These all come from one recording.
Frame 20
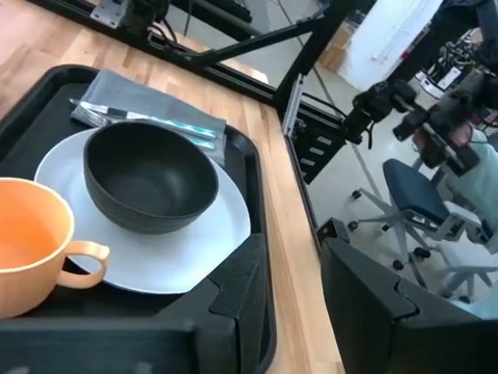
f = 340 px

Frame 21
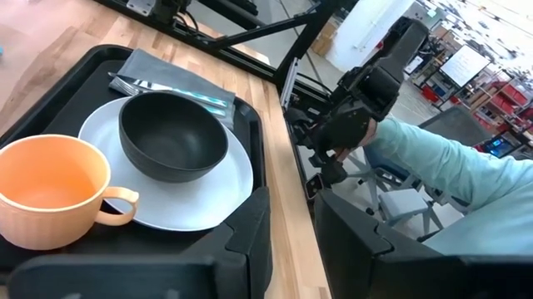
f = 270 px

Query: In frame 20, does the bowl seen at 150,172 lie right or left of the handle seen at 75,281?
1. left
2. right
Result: 2
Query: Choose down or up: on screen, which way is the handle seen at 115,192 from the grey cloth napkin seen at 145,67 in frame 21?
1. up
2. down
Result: 2
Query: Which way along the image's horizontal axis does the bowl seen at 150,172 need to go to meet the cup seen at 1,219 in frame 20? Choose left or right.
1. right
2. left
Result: 2
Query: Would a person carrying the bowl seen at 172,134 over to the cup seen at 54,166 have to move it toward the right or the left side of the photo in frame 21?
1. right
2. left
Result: 2
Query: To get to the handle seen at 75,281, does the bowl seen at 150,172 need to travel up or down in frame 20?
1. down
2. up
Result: 1
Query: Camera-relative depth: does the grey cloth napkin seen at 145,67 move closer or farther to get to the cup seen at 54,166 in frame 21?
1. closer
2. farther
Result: 1
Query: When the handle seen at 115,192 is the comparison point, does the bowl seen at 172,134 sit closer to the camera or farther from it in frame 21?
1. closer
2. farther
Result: 2
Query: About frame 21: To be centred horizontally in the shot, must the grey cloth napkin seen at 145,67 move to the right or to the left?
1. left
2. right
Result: 2
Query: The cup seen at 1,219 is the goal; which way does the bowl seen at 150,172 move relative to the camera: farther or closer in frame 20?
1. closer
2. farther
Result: 1
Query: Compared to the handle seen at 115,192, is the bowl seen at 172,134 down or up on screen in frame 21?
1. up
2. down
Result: 1
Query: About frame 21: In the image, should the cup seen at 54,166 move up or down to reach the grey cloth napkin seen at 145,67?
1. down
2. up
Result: 2
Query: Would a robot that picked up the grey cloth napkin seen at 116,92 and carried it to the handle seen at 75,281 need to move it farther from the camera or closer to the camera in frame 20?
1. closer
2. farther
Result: 1
